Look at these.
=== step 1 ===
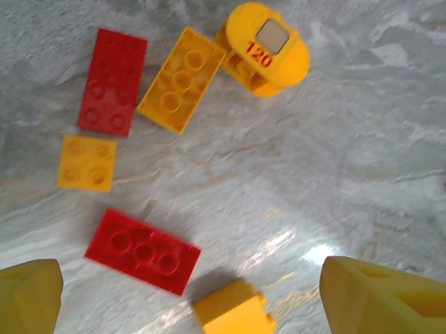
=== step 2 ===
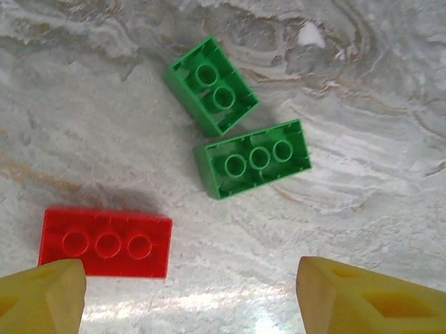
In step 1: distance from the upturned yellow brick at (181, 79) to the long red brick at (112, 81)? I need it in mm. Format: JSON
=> {"estimate_mm": 43}
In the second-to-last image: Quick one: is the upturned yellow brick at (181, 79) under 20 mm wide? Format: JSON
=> {"estimate": false}
